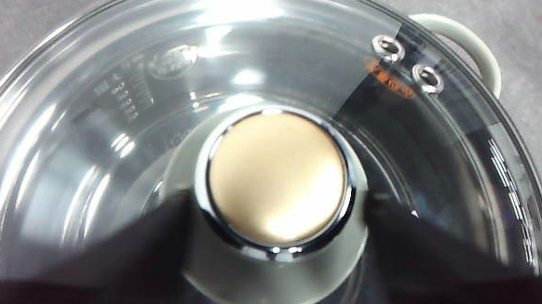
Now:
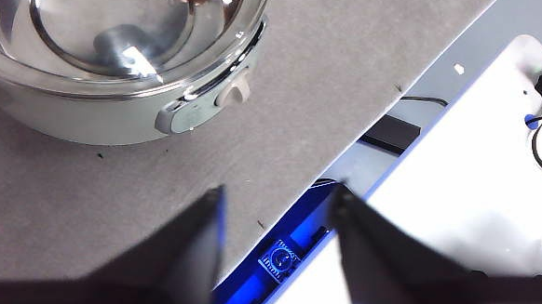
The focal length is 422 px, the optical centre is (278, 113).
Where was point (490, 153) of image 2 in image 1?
out of view
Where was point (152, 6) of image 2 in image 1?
hidden
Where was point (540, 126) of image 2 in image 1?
out of view
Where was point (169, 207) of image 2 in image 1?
out of view
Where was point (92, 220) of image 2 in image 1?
out of view
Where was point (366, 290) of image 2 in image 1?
on the gripper
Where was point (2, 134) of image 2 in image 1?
out of view
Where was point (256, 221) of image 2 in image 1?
out of view
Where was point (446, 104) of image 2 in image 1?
out of view
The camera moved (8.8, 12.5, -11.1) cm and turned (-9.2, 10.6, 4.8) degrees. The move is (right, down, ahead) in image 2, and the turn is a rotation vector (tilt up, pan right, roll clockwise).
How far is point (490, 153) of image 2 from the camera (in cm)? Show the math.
Same point in image 1: out of view, so can't triangulate
Depth ≈ 47.5 cm
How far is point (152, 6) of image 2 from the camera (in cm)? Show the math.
Same point in image 1: hidden, so can't triangulate
Depth ≈ 39.6 cm
